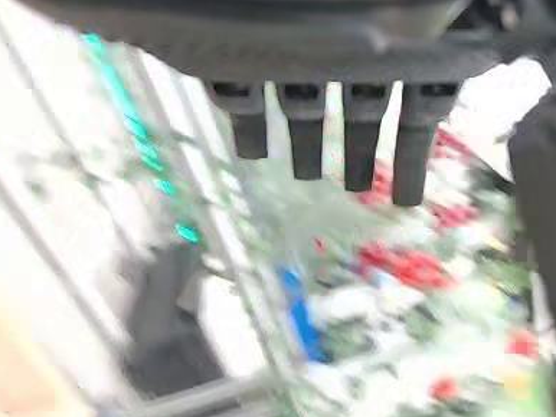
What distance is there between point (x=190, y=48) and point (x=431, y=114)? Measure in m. 0.076 meters
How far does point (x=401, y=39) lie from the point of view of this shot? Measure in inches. 2.2 inches
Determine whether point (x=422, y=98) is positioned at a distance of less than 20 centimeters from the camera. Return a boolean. true
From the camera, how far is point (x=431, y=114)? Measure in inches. 4.6 inches
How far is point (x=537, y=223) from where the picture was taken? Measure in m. 0.076 meters
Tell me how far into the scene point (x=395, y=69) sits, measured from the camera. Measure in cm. 7.4 centimeters
